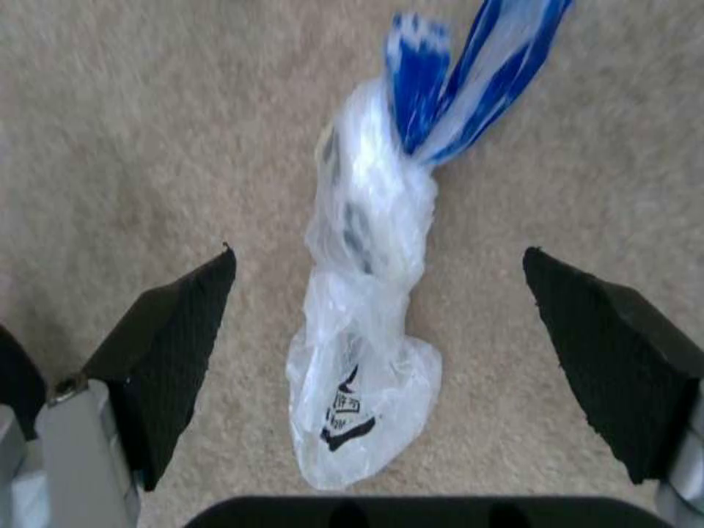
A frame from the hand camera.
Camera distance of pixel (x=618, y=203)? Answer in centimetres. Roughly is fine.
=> 14 cm
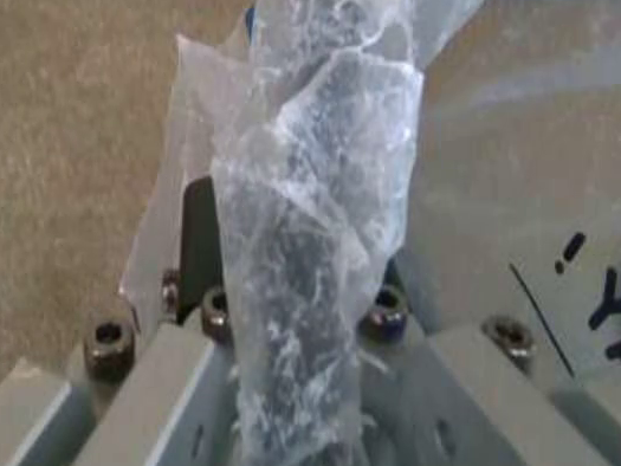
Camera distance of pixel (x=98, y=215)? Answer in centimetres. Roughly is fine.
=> 42 cm
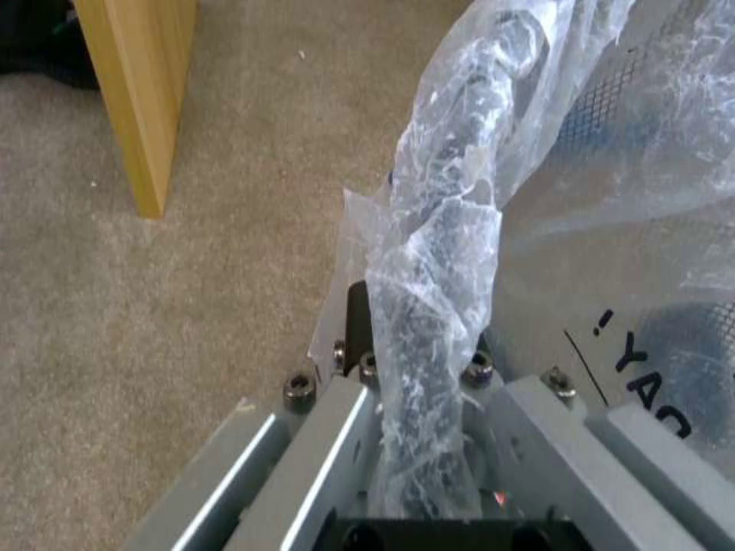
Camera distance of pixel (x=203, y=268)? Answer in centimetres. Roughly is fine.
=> 42 cm
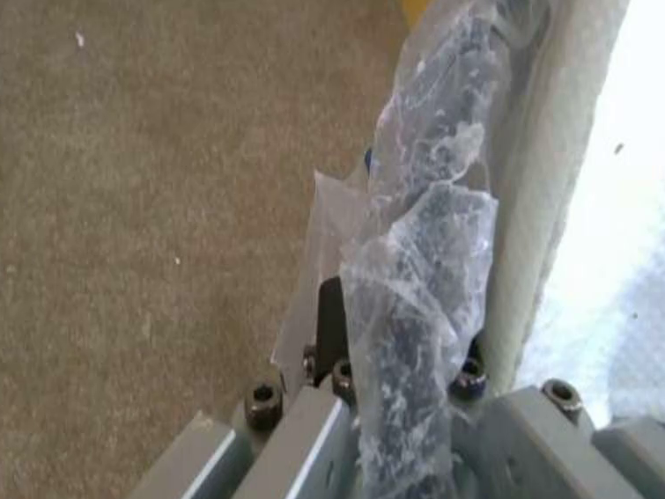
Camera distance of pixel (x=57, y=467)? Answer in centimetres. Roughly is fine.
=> 31 cm
